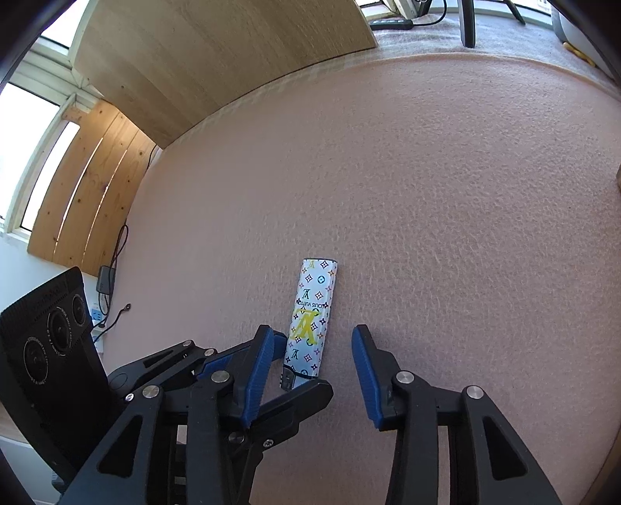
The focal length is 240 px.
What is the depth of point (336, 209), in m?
0.154
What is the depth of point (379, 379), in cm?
7.6
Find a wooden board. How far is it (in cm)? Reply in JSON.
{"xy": [117, 200], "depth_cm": 46.0}
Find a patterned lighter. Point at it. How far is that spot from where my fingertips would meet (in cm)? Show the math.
Where the fingertips would meet: pixel (313, 335), depth ≈ 12.9 cm
Patterned lighter: pixel (318, 274), depth ≈ 13.7 cm
Ahead = object depth - fingertip depth = 13.7 - 12.9 = 0.8 cm
Right of the fingertips ≈ 0.3 cm
Down from the fingertips ≈ -3.4 cm
Total distance = sqrt(ahead^2 + right^2 + down^2) = sqrt(0.8^2 + 0.3^2 + (-3.4)^2) = 3.5 cm
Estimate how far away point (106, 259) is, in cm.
45.2
